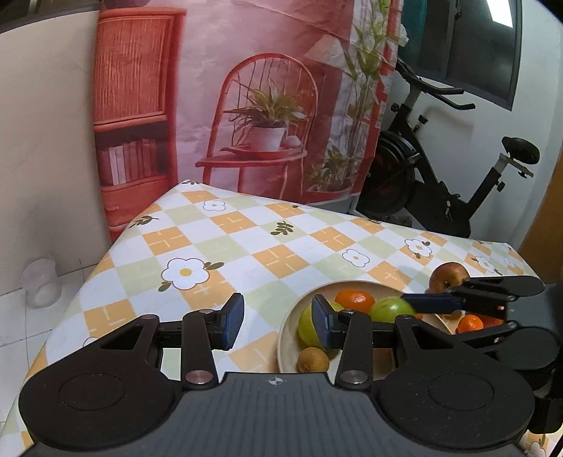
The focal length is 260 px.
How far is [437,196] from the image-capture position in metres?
1.116

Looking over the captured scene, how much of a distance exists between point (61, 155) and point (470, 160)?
190.7 cm

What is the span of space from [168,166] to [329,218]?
452 mm

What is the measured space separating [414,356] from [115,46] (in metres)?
0.685

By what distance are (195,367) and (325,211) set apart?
0.456 metres

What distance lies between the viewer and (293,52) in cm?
68.6

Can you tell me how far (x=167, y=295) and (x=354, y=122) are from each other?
3.599ft

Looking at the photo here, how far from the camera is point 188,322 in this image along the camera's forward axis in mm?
90

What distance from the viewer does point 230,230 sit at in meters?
0.384

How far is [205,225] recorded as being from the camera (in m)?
0.383

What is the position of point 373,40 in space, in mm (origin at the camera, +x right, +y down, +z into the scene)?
(422, -857, 850)

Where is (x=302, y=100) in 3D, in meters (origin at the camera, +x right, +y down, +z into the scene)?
(0.089, -0.477, 0.823)

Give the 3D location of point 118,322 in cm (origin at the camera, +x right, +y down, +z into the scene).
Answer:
(-15.5, 8.3, 21.5)

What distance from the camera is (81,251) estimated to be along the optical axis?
2.745ft

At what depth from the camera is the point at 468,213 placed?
3.371 feet

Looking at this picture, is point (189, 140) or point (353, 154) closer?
point (189, 140)

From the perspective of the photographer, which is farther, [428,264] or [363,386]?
[428,264]

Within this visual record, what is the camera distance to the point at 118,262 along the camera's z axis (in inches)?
11.14

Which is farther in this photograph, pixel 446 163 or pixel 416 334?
pixel 446 163

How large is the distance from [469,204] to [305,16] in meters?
1.078

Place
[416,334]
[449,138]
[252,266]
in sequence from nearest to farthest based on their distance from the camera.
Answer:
[416,334], [252,266], [449,138]

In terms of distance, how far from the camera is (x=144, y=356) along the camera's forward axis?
0.213ft

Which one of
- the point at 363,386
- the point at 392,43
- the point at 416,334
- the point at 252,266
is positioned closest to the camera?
the point at 363,386
